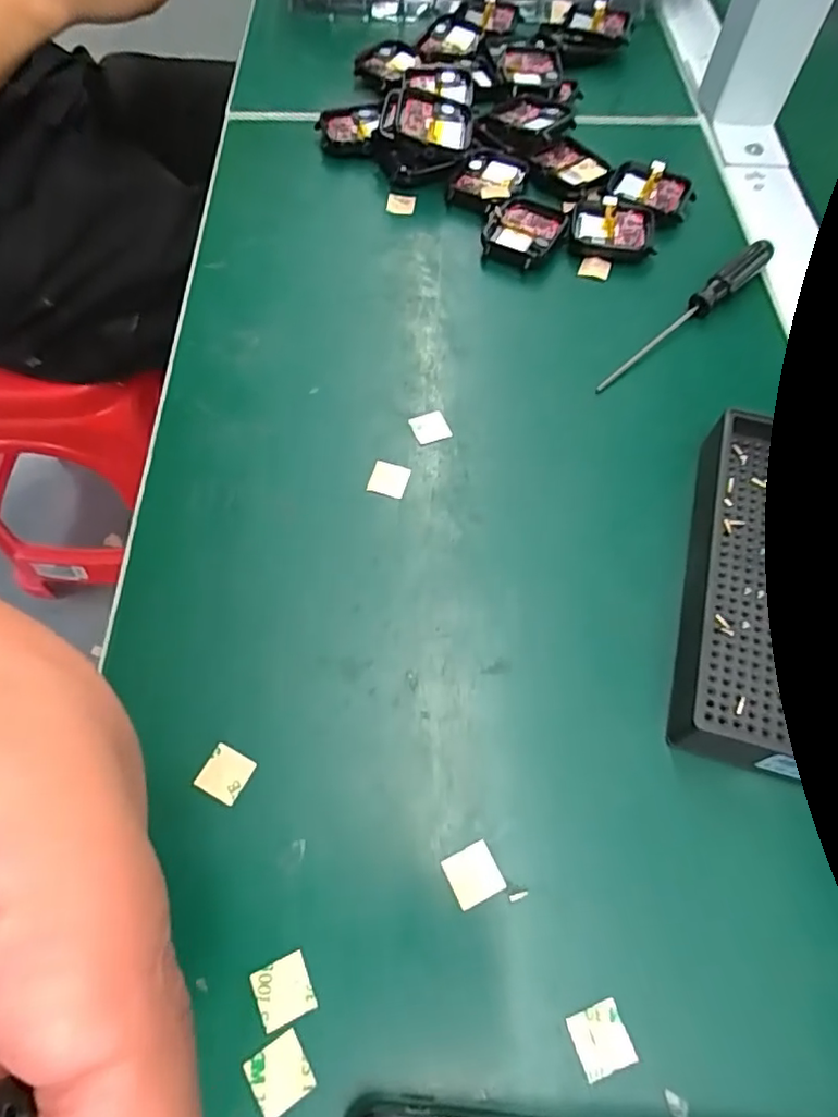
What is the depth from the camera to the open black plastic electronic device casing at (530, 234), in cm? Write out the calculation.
Opposite edges: (481, 233), (565, 233)
Actual span parallel to the image plane ≈ 4.5 cm
Span in pixels = 565 − 481 = 84 px
Focal length ≈ 640 px
Depth = focal length × actual span ÷ span in pixels = 640 × 4.5 ÷ 84 = 34.3 cm
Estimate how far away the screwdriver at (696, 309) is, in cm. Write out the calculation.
Opposite edges: (595, 393), (772, 244)
Actual span parallel to the image plane ≈ 11.2 cm
Span in pixels = √((772 − 595)² + (393 − 244)²) = 231 px
Depth = focal length × actual span ÷ span in pixels = 640 × 11.2 ÷ 231 = 31.0 cm
